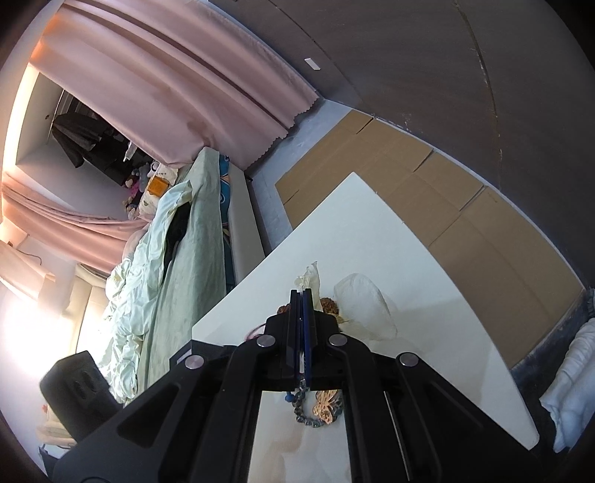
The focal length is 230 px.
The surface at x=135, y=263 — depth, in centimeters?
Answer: 115.5
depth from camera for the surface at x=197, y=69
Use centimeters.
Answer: 103.9
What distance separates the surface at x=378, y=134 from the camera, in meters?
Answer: 0.962
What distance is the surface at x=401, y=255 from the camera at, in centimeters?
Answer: 20.3
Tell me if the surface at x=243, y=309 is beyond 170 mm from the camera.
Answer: yes
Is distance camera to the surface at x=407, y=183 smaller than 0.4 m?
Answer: no
